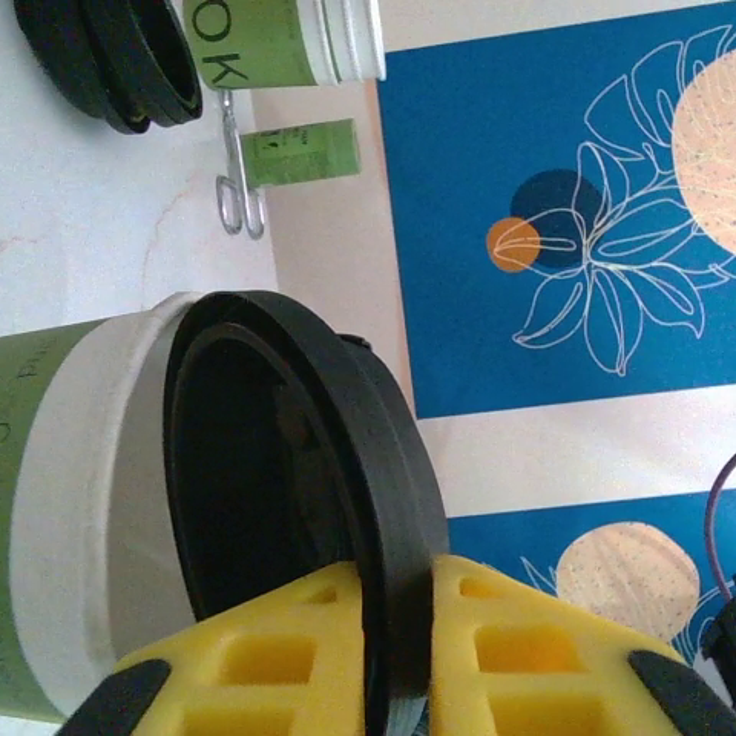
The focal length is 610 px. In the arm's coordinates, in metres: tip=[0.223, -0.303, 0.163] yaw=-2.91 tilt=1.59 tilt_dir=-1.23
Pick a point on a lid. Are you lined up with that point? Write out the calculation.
Lid: at (255, 483)
Spot straight below the gripper: (18, 636)
Error right in the picture ~ -0.001 m
Error up in the picture ~ 0.040 m
Picture right, in the arm's axes = (cos(yaw), sin(yaw)) = (cos(-2.91), sin(-2.91)) = (-0.973, -0.230)
Picture up, in the arm's axes = (-sin(yaw), cos(yaw)) = (0.230, -0.973)
Move = error right * picture right + error up * picture up = -0.001 * (-0.973, -0.230) + 0.040 * (0.230, -0.973) = (0.010, -0.039) m
Goal = tip + move = (0.223, -0.303) + (0.010, -0.039) = (0.233, -0.342) m
Length of the move = sqrt(0.010**2 + (-0.039)**2) = 0.040 m
Lined up (within 0.02 m)? 0.040 >= 0.02, so no
